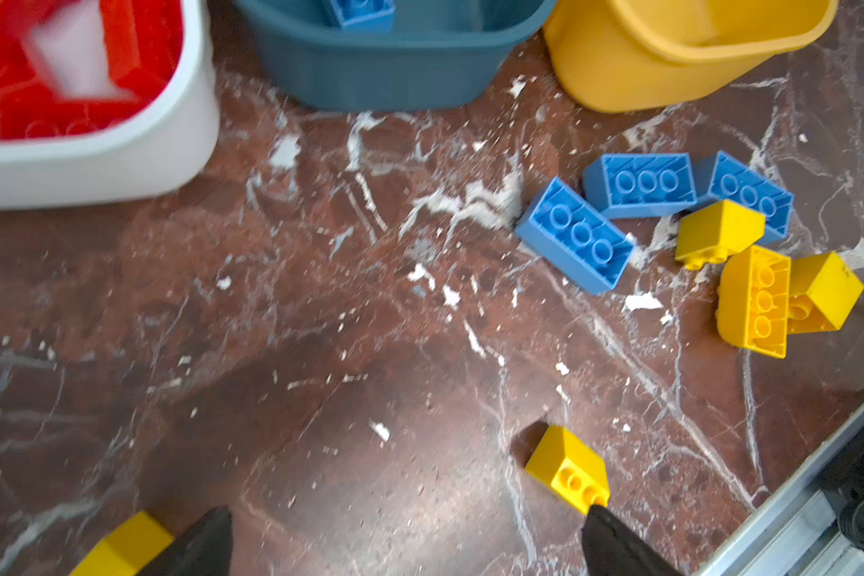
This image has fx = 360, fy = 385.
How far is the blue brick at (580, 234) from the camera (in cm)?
20.9
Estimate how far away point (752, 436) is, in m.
0.247
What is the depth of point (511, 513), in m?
0.211
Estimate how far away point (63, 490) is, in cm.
17.2
